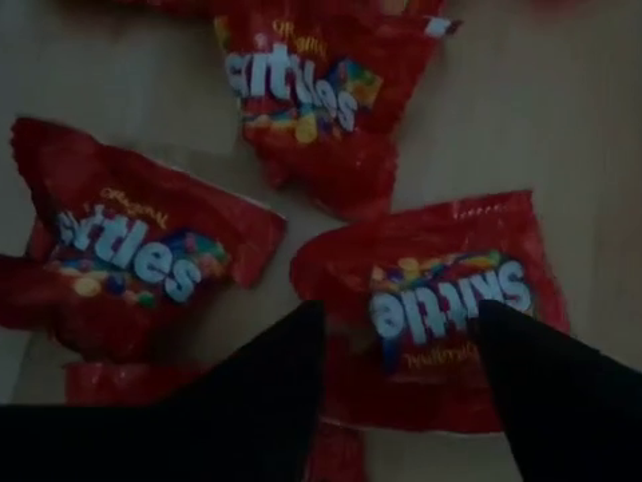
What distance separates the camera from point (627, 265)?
0.128 m

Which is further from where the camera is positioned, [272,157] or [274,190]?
[274,190]

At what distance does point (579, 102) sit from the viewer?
0.459 feet

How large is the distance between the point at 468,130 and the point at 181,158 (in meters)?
0.095

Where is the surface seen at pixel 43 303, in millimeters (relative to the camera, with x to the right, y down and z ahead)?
(-70, 16, 117)

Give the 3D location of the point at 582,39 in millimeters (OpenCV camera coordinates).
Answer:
(93, -71, 145)

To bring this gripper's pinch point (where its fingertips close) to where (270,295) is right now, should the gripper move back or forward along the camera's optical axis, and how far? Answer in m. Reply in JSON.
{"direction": "forward", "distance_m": 0.027}

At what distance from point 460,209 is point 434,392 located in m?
0.055

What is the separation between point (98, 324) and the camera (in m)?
0.118

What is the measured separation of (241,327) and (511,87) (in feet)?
0.390

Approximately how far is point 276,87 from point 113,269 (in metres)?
0.064

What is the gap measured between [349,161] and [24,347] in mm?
111

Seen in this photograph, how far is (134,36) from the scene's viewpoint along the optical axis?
0.513ft

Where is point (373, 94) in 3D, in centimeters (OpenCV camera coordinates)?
(1.6, -4.3, 12.7)

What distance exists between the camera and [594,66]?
0.142 metres

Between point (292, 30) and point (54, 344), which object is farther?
point (54, 344)

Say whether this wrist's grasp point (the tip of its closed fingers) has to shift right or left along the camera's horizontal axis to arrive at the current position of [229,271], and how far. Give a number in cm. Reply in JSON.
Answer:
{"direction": "left", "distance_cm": 4.9}

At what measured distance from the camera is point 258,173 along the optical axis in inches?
5.62

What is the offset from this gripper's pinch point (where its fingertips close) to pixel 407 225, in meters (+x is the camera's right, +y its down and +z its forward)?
(0.004, -0.024, 0.019)

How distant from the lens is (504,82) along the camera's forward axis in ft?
0.471

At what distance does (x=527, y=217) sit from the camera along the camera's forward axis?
0.130 metres

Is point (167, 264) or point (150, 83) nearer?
point (167, 264)

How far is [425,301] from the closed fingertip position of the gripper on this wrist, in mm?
7

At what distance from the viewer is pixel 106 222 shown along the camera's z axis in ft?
0.403
